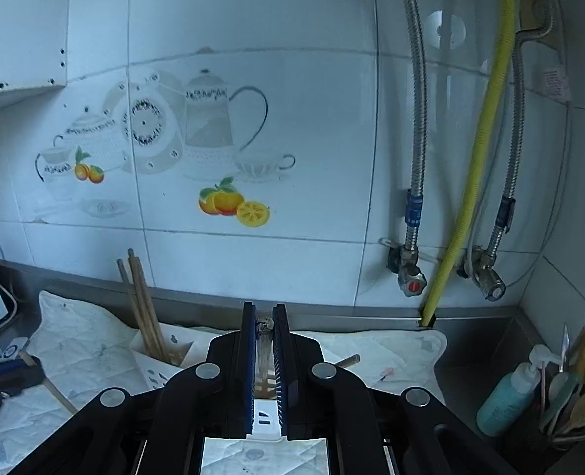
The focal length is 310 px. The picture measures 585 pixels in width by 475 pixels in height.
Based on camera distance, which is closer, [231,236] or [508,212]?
[508,212]

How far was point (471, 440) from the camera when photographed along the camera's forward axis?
0.154 ft

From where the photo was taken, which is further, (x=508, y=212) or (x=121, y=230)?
(x=121, y=230)

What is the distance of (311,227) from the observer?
0.41m

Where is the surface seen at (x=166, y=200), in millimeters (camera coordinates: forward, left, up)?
(410, 180, 54)

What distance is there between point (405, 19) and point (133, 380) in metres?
0.66

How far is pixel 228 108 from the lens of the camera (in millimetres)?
353

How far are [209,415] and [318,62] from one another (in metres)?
0.37

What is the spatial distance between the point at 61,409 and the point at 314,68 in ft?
2.02

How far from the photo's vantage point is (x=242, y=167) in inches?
15.14

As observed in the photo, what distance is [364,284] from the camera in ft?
1.46

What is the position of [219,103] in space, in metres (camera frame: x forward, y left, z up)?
(0.350, 0.088, 0.169)

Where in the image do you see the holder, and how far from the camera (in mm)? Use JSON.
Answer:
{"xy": [162, 370], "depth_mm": 305}

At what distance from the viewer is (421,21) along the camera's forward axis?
11.24 inches

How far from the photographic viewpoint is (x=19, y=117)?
0.35 metres

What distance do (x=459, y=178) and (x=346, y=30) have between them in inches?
9.40

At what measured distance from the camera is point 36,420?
283mm

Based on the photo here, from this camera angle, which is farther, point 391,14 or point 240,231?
point 240,231
